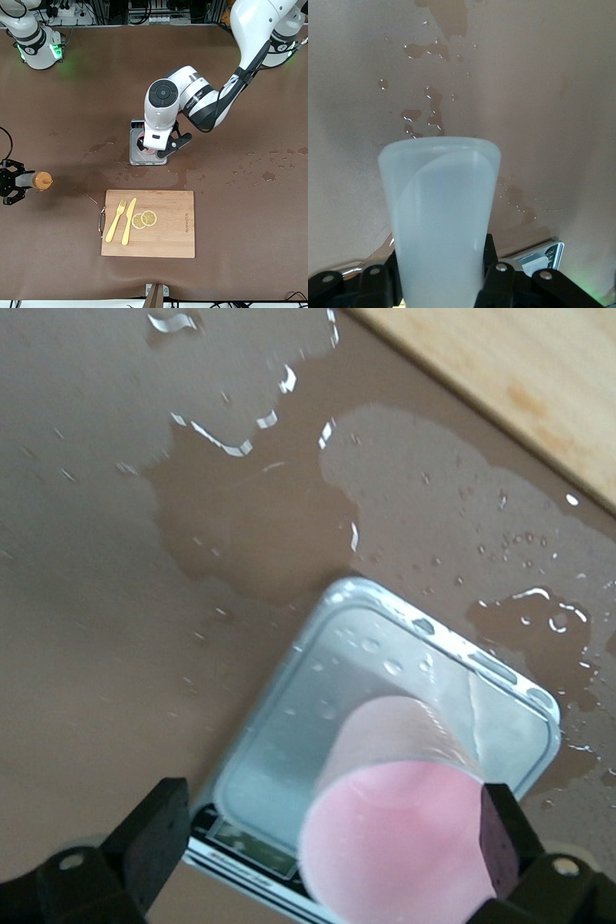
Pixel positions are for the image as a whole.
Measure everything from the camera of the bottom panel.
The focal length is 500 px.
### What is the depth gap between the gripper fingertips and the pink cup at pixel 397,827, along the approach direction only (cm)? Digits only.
4.3

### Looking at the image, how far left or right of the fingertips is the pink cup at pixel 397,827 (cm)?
right: 2.3

